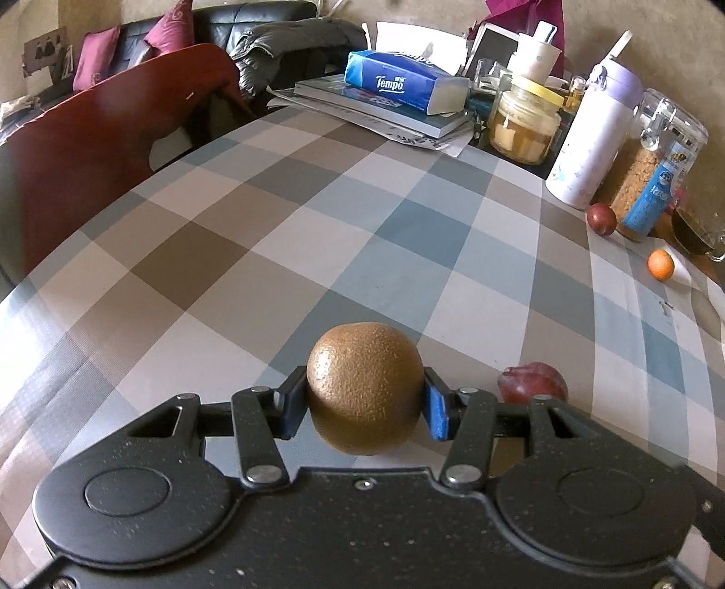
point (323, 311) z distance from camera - 199 mm
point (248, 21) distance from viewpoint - 1190 mm
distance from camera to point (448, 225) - 274 mm
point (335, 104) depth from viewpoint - 427 mm
